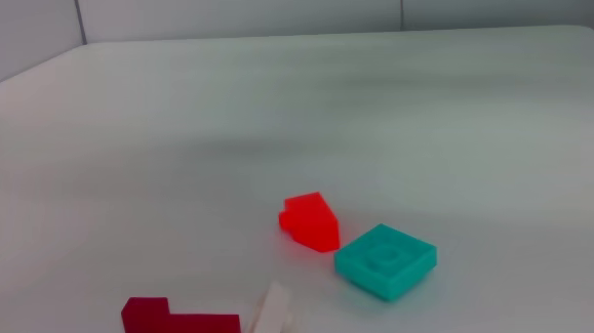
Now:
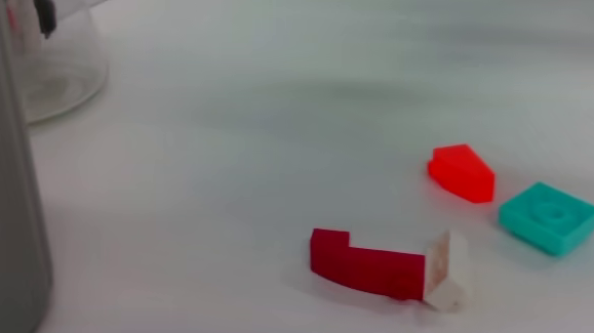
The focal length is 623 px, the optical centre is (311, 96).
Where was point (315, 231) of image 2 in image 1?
[130, 299]
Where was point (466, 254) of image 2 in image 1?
[284, 308]
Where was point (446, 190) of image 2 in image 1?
[297, 241]
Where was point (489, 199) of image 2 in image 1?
[336, 246]
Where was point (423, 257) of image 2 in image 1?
[237, 317]
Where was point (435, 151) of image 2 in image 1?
[286, 201]
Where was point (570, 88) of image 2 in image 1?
[447, 128]
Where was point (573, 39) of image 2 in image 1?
[461, 80]
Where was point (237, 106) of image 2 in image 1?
[106, 174]
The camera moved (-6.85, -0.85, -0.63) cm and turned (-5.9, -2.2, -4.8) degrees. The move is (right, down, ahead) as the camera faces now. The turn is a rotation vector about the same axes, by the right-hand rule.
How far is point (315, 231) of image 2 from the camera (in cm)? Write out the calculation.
Same point in image 1: (130, 299)
Lens distortion: small
Without the rotation = (130, 299) rotated by (5.9, 2.2, 4.8) degrees = (147, 214)
Shift in x = 147 - 315 = -168 px
Pixels from centre = 147 - 311 = -164 px
Depth = (focal length * move right - pixels from centre * move ahead) / shift = (623 * (-6.85) - (-164) * (-0.63)) / (-168) = (-4267.55 - 103.32) / (-168) = -4370.87 / (-168) = 26.0 cm
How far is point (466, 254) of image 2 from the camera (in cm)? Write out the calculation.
Same point in image 1: (284, 308)
Lens distortion: small
Without the rotation = (284, 308) rotated by (5.9, 2.2, 4.8) degrees = (294, 237)
Shift in x = 294 - 466 = -172 px
Pixels from centre = 294 - 311 = -17 px
Depth = (focal length * move right - pixels from centre * move ahead) / shift = (623 * (-6.85) - (-17) * (-0.63)) / (-172) = (-4267.55 - 10.71) / (-172) = -4278.26 / (-172) = 24.9 cm
